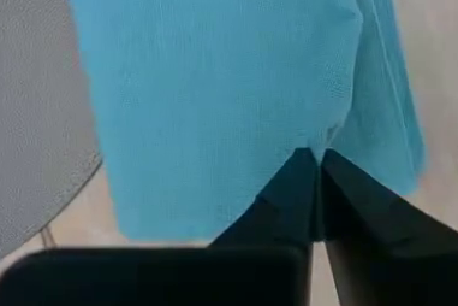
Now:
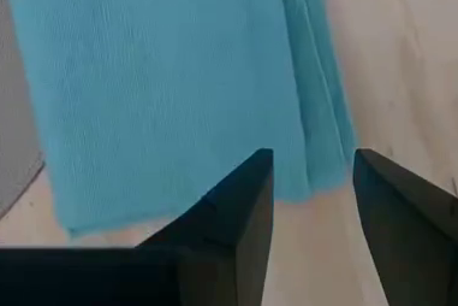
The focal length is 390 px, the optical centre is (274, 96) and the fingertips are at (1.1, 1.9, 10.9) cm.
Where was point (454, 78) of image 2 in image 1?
out of view
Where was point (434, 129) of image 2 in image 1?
out of view
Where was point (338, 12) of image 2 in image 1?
[408, 9]
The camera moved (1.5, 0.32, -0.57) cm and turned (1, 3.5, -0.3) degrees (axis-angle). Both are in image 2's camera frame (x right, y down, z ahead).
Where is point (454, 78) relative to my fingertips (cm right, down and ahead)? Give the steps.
Match in image 1: out of view, so can't triangulate
Depth by eye: about 14.6 cm
Right of the camera = (x - centre x) * depth / focal length = (454 - 274) * 14.6 / 390 = 6.7 cm
Down from the camera = (y - centre y) * depth / focal length = (78 - 96) * 14.6 / 390 = -0.7 cm
From the fingertips = (right, down, depth) - fingertips = (6.7, -0.7, 14.6) - (1.1, 1.9, 10.9) = (5.6, -2.6, 3.7) cm
Between the fingers? no
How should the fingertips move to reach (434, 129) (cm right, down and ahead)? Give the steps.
Match in image 1: out of view, so can't triangulate
Depth by eye: about 14.8 cm
Right of the camera = (x - centre x) * depth / focal length = (434 - 274) * 14.8 / 390 = 6.1 cm
Down from the camera = (y - centre y) * depth / focal length = (129 - 96) * 14.8 / 390 = 1.3 cm
From the fingertips = (right, down, depth) - fingertips = (6.1, 1.3, 14.8) - (1.1, 1.9, 10.9) = (5.0, -0.6, 3.9) cm
Between the fingers? no
